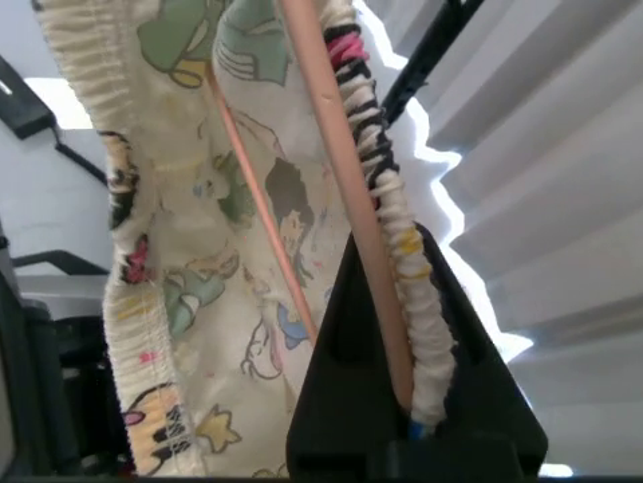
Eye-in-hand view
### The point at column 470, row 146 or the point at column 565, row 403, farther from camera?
point at column 470, row 146

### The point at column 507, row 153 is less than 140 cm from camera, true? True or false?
True

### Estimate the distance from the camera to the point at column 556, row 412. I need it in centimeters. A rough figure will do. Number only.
105

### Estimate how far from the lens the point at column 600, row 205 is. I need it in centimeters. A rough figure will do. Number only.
87

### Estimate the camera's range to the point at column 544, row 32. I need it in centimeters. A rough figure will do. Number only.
93

